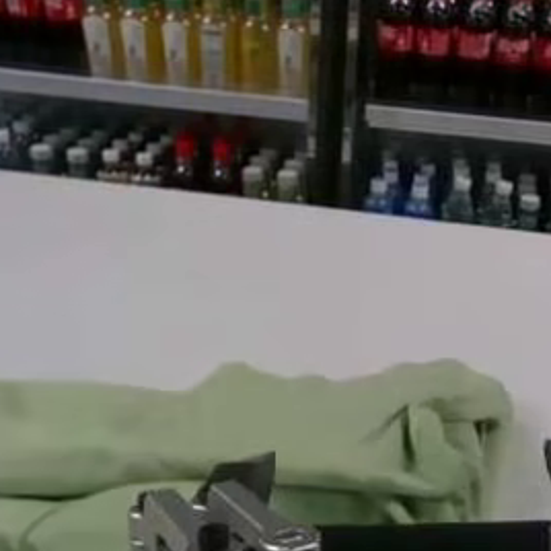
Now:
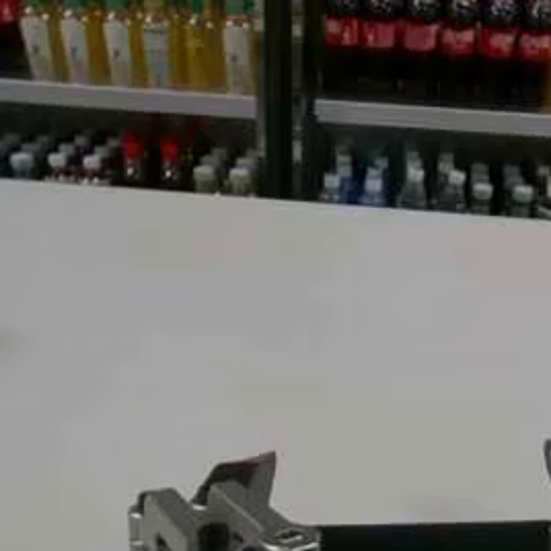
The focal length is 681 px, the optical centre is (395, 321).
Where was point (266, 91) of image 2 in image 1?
[318, 94]
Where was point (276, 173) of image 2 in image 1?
[324, 176]
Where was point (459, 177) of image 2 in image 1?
[506, 188]
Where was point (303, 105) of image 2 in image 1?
[354, 110]
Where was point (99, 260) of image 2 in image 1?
[152, 259]
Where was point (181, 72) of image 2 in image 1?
[236, 74]
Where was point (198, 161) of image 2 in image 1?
[247, 161]
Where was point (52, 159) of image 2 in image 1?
[106, 154]
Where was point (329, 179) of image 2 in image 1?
[376, 184]
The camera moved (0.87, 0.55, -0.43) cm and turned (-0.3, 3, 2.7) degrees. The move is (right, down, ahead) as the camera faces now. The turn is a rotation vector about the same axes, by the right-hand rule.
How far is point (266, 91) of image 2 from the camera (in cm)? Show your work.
In image 1: (318, 94)
Lens distortion: small
Corrected for the turn = (318, 94) rotated by (0.3, -3, -2.7) degrees = (271, 93)
Disparity in x = 271 - 266 = 5 px, too small to triangulate
Estimated depth: about 113.4 cm
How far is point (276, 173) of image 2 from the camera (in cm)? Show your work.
In image 1: (324, 176)
Lens distortion: small
Corrected for the turn = (324, 176) rotated by (0.3, -3, -2.7) degrees = (281, 176)
Disparity in x = 281 - 276 = 5 px, too small to triangulate
Estimated depth: about 121.3 cm
